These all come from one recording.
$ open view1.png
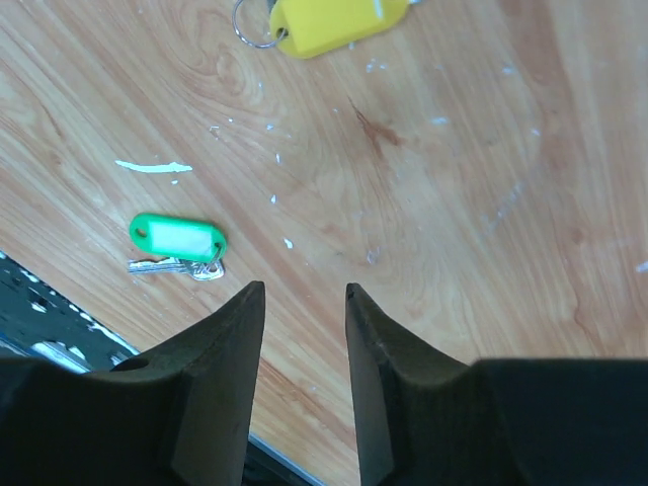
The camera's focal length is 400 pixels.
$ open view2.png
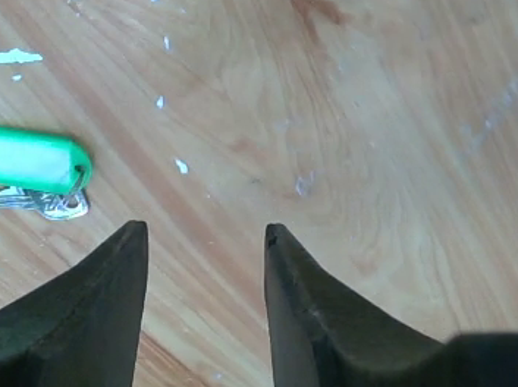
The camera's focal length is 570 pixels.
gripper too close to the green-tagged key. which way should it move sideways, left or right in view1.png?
right
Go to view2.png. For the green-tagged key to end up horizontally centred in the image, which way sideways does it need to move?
right
